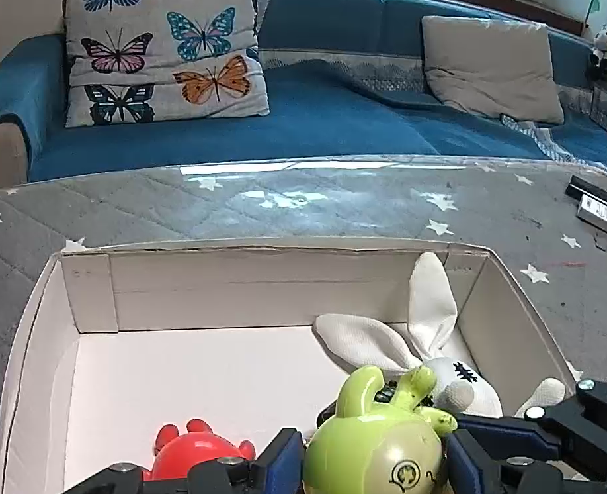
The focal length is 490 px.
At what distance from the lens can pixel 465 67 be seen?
182.3 cm

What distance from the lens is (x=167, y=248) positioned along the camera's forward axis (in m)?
0.280

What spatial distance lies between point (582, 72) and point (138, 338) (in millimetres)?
2457

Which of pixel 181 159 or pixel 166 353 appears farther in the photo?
pixel 181 159

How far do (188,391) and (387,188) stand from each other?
31.9cm

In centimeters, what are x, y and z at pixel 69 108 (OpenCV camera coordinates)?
(-70.6, -42.8, 131.6)

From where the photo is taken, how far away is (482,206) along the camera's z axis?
1.691 feet

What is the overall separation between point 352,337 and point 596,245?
35.6 centimetres

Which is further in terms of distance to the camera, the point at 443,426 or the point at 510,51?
the point at 510,51

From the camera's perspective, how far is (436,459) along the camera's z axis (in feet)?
0.433

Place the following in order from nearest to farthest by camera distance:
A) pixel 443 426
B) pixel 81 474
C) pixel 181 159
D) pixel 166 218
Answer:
pixel 443 426
pixel 81 474
pixel 166 218
pixel 181 159

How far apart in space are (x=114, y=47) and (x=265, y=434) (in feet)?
4.606

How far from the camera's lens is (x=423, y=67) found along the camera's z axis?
6.212ft

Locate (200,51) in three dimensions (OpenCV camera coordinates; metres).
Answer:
(-0.327, -0.598, 1.403)

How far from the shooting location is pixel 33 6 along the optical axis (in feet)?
4.842

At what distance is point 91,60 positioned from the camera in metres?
1.333

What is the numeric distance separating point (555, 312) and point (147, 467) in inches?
13.67

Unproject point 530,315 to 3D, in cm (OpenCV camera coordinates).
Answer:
(13.8, 3.9, 27.5)

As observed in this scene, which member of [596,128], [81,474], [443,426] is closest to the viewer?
[443,426]

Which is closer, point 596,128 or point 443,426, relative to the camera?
point 443,426

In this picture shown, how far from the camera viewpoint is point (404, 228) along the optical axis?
1.502ft

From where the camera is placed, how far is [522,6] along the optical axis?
2.178 m

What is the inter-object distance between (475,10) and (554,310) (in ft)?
6.466
